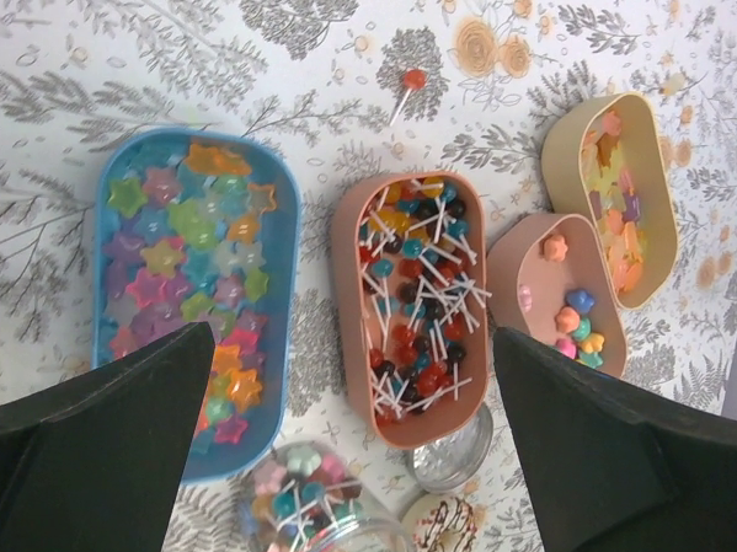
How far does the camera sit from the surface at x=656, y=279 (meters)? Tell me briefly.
From the lens, the surface at x=656, y=279 is about 0.461 m away.
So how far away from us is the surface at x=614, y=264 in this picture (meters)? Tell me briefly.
The surface at x=614, y=264 sits 0.455 m from the camera.
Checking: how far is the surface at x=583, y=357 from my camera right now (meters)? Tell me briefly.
The surface at x=583, y=357 appears at a camera distance of 0.466 m.
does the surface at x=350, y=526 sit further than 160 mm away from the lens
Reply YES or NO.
YES.
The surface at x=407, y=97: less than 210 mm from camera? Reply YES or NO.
NO.
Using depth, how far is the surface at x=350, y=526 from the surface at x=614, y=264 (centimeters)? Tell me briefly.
The straight-line distance between the surface at x=350, y=526 and the surface at x=614, y=264 is 33.5 cm.
